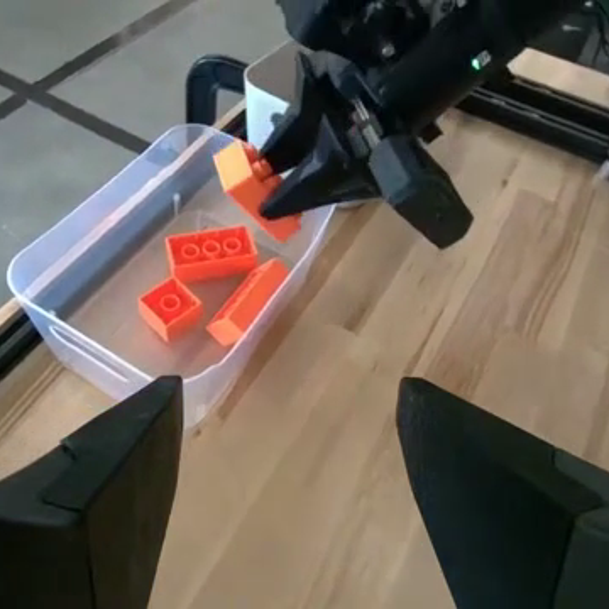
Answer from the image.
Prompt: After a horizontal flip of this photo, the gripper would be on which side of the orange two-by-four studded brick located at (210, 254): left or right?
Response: Left

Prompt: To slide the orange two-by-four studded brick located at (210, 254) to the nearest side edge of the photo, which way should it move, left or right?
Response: Left

